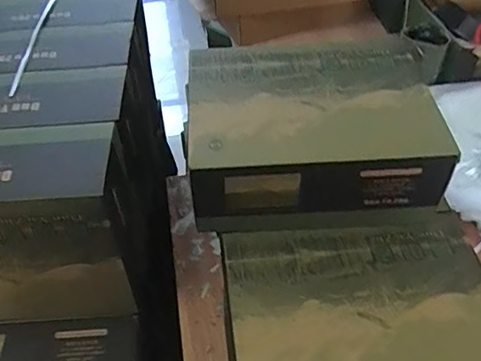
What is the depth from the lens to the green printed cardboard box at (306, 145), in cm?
74.1
